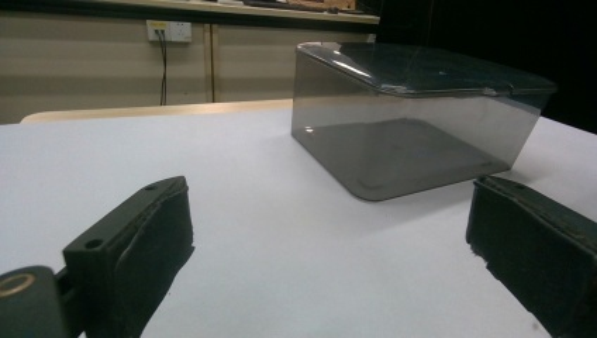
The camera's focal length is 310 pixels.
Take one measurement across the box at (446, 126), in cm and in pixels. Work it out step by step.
Real size ≈ 25.2 cm
Opposite edges: (293, 116), (529, 132)
Size in pixels = √((529 - 293)² + (132 - 116)²) = 237 px
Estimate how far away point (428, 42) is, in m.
1.382
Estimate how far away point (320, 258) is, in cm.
20.8
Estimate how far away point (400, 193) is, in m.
0.276
